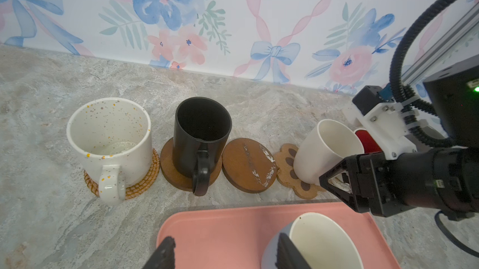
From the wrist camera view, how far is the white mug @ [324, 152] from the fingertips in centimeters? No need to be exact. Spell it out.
Twenty-six centimetres.
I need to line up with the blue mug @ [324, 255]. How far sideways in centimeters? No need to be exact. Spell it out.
Right by twelve centimetres.
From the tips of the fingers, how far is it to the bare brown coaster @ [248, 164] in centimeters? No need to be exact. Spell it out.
Twenty-six centimetres.
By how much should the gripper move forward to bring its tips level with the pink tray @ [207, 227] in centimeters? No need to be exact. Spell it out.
Thirteen centimetres.
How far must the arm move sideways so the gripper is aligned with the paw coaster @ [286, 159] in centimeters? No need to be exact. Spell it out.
Right by thirteen centimetres.
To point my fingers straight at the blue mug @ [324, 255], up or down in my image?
Down.
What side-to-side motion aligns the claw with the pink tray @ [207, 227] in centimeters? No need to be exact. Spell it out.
Left by two centimetres.
